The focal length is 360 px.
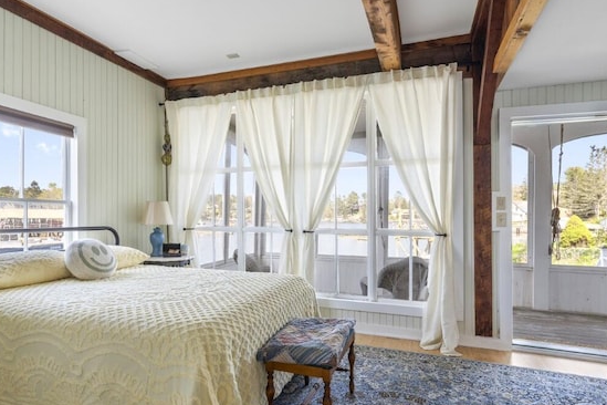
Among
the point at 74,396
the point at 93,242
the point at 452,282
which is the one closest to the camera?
the point at 74,396

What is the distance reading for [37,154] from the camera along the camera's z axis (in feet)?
9.87

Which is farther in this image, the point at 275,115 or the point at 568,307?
the point at 568,307

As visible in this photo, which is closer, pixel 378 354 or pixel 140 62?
pixel 378 354

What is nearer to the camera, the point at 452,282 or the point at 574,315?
the point at 452,282

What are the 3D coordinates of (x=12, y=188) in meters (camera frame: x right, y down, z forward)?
(-2.24, -0.10, 2.80)

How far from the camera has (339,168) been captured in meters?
3.63

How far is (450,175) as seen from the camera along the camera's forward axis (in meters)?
3.19

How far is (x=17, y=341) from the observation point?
1661 millimetres

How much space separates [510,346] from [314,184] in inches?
90.0

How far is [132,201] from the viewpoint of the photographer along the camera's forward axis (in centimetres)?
383

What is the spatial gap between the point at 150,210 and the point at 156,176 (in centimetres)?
62

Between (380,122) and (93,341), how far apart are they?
9.27ft

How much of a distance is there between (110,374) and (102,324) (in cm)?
21

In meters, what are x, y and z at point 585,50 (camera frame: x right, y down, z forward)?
(1.92, -1.03, 2.49)

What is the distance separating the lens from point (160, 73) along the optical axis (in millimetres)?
4121

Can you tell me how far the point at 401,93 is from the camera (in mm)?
3354

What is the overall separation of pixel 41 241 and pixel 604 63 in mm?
4596

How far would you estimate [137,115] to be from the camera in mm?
3930

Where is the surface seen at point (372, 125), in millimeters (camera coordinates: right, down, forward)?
(674, -752, 3577)

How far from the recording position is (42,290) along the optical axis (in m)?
2.12

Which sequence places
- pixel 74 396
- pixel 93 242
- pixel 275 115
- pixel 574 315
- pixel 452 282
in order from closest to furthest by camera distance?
pixel 74 396
pixel 93 242
pixel 452 282
pixel 275 115
pixel 574 315

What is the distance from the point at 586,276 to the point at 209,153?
494 centimetres
